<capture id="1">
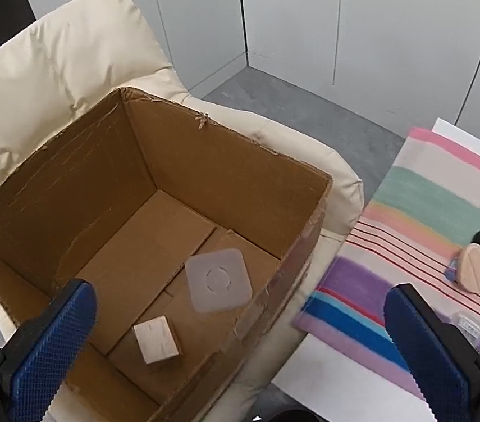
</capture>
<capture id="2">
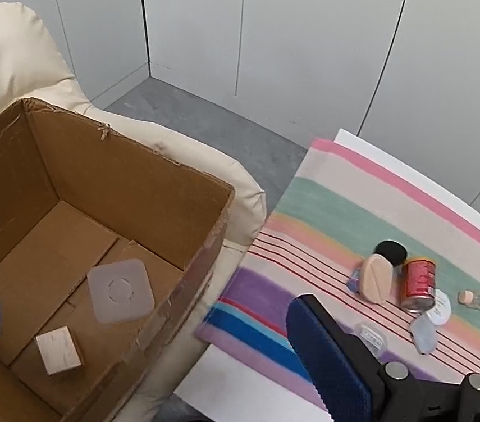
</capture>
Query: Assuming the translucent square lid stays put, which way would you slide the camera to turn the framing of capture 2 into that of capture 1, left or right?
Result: left
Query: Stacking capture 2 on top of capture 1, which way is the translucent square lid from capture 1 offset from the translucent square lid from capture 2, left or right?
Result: right
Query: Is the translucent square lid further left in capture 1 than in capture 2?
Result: no
